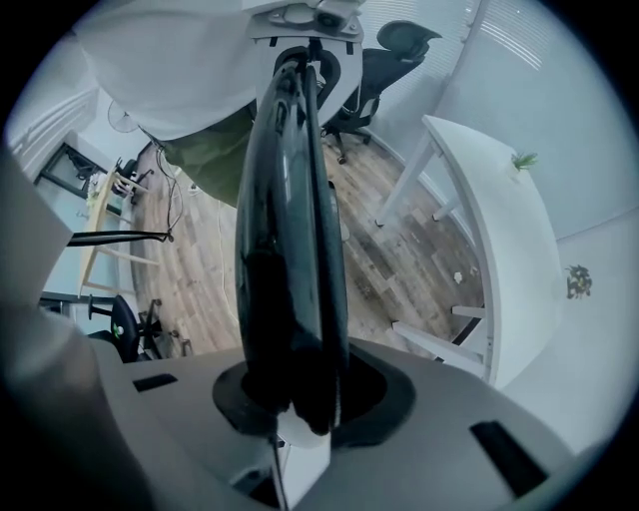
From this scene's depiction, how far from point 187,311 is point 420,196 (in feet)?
7.37

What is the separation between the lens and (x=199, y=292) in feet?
3.48

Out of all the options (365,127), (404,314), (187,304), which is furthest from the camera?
(365,127)

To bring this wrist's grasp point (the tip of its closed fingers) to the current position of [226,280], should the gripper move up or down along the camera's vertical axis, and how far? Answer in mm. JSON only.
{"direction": "down", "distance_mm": 104}

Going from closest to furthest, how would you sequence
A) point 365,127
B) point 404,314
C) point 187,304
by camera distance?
1. point 404,314
2. point 187,304
3. point 365,127

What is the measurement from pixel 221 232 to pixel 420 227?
163.0 centimetres

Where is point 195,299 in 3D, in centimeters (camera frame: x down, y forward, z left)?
(33.4, 105.2, 106.1)

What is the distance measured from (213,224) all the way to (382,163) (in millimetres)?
1624

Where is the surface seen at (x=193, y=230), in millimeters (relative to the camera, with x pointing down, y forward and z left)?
(-299, 1191, 1218)

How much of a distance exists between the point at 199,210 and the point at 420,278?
2.04 meters

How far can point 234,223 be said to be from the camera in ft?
3.79

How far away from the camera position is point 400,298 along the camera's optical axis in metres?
0.93

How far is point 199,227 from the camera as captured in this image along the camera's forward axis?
1190mm

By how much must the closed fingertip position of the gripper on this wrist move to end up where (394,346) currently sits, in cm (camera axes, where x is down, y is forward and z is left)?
(52.2, 75.9, -51.2)

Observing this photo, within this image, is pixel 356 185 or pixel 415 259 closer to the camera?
pixel 415 259

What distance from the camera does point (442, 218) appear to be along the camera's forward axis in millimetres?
1015

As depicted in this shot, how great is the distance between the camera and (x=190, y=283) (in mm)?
1084

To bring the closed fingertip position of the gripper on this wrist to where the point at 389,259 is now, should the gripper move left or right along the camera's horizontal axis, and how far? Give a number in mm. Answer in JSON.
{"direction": "right", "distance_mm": 494}

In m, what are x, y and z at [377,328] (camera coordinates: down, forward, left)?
(0.445, 0.901, -0.383)

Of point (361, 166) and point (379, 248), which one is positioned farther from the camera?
point (361, 166)

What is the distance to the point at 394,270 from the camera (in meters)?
0.97

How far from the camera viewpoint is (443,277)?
0.93m

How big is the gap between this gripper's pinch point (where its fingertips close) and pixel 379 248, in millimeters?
1006

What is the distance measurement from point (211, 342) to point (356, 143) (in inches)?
86.74

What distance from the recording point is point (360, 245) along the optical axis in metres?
1.02

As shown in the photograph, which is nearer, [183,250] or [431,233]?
[431,233]

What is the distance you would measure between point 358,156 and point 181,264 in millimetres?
1939
